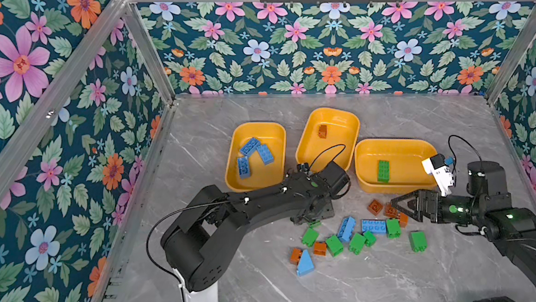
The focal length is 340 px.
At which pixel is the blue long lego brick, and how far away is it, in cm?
(254, 143), 106.4 cm
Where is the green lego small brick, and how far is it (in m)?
(358, 241), 0.865 m
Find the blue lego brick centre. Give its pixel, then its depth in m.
(346, 224), 0.894 m
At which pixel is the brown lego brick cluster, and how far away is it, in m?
(375, 206), 0.942 m
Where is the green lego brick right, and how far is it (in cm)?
(418, 241), 89.1 cm
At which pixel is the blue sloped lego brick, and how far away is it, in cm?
(305, 266), 83.0 cm
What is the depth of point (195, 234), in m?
0.498
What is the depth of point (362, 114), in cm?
117.0
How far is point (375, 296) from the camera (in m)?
0.808
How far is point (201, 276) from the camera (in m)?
0.464
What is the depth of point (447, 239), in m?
0.896
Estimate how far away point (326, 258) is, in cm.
87.1
